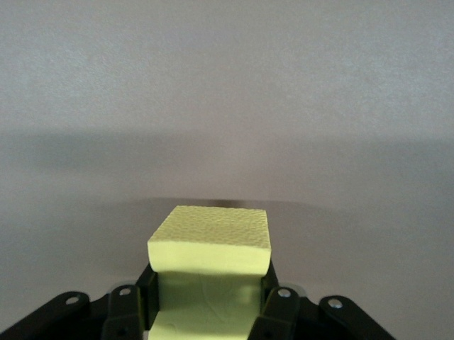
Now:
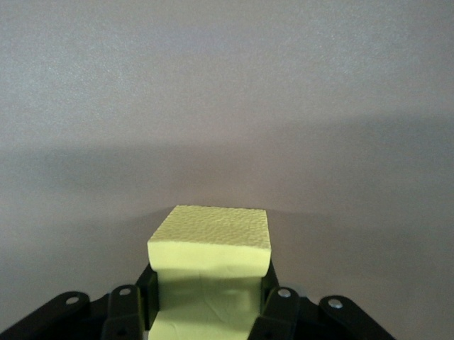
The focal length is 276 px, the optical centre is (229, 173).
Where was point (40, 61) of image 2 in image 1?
[92, 165]
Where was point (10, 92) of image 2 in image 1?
[65, 183]
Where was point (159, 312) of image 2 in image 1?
moved
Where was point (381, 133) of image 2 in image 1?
[339, 246]
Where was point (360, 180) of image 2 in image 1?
[321, 277]
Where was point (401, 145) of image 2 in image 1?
[353, 256]
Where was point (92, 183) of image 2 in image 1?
[118, 255]
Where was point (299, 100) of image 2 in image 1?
[282, 217]
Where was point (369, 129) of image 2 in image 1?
[331, 243]
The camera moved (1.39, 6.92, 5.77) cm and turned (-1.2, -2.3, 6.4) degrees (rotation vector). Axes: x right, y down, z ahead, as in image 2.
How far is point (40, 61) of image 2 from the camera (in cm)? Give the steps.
Match in image 1: (92, 165)
Lens distortion: small
Without the rotation = (92, 165) rotated by (1.2, 2.3, -6.4) degrees = (105, 174)
Disparity in y = 174 - 61 = 113 px
Pixels from centre = 174 - 173 = 1 px
Depth = (focal length * move down - pixels from centre * move ahead) / disparity = (276 * 6.92 - 1 * 5.77) / 113 = (1909.92 - 5.77) / 113 = 1904.15 / 113 = 16.9 cm
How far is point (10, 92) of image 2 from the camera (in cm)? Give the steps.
Match in image 1: (65, 183)
Lens distortion: small
Without the rotation = (65, 183) rotated by (1.2, 2.3, -6.4) degrees = (82, 194)
Disparity in y = 194 - 92 = 102 px
Pixels from centre = 194 - 173 = 21 px
Depth = (focal length * move down - pixels from centre * move ahead) / disparity = (276 * 6.92 - 21 * 5.77) / 102 = (1909.92 - 121.17) / 102 = 1788.75 / 102 = 17.5 cm
